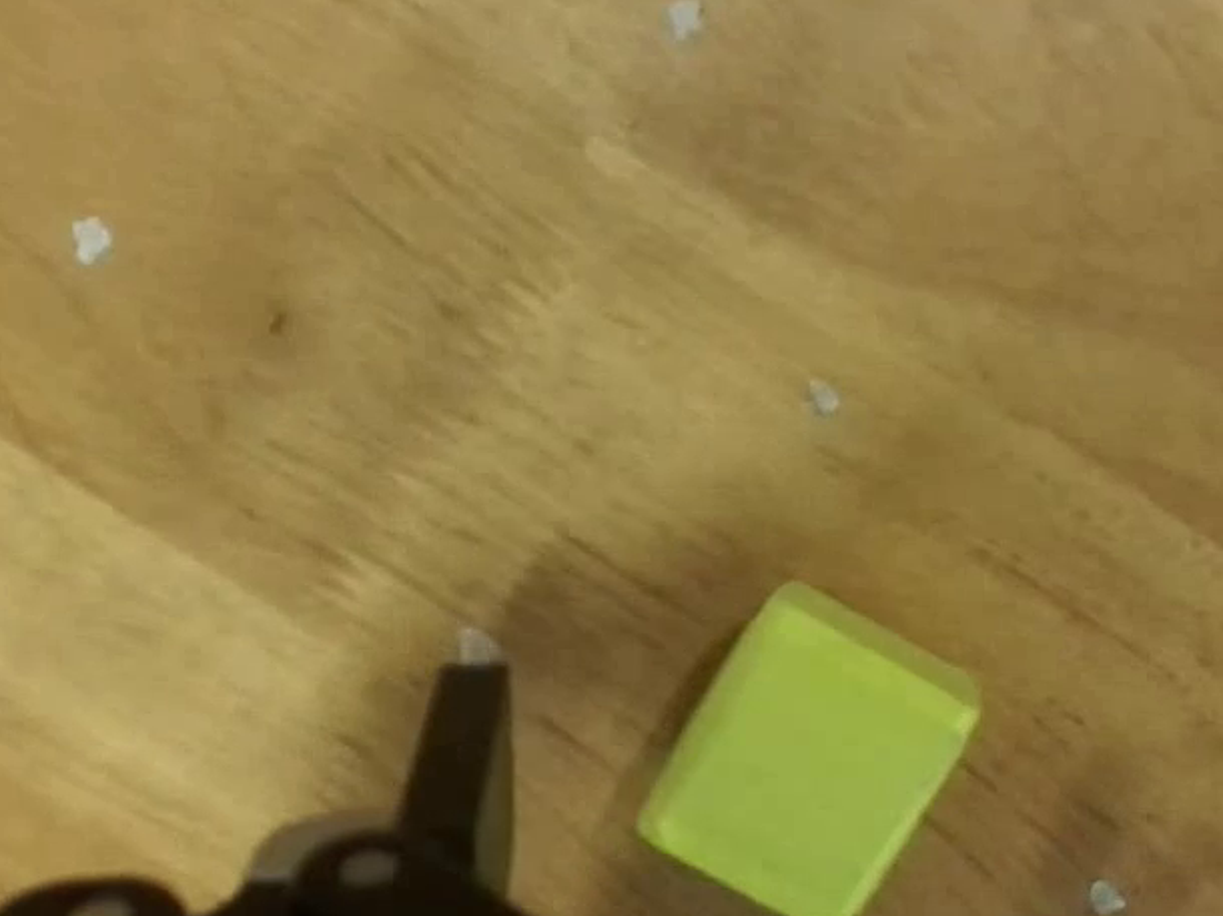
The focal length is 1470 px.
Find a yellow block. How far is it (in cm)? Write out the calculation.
Pixel: (812, 764)
Edges: (701, 697), (920, 824)
Size in pixels = √((920 - 701)² + (824 - 697)²) = 253 px
Real size ≈ 3.1 cm
Distance from the camera = focal length · real size / size in pixels = 1470 · 3.1 / 253 = 18.0 cm
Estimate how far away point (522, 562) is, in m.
0.197
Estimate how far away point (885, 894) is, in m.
0.204
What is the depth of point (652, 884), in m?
0.205
